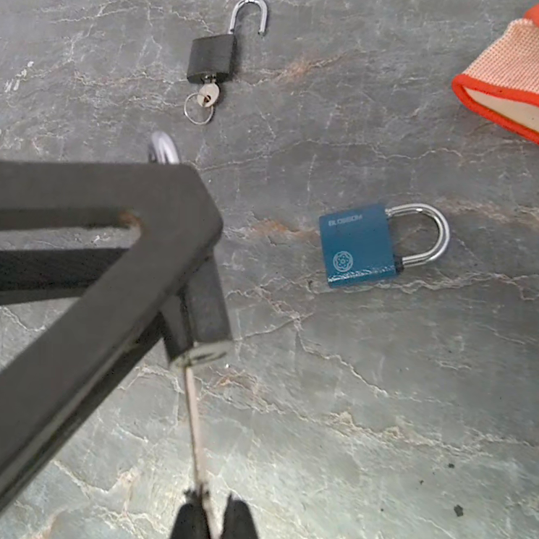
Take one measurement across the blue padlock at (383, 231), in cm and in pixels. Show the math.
Physical size ≈ 3.6 cm
Edges: (378, 204), (392, 275)
Size in pixels = sqrt((392 - 378)^2 + (275 - 204)^2) = 72 px
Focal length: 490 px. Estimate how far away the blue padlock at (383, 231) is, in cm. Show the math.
Distance = focal length * physical size / size in pixels = 490 * 3.6 / 72 = 24.5 cm
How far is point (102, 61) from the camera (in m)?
0.397
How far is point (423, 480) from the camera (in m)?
0.224
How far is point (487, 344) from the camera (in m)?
0.227
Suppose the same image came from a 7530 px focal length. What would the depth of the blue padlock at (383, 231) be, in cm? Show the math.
Distance = focal length * physical size / size in pixels = 7530 * 3.6 / 72 = 376.5 cm
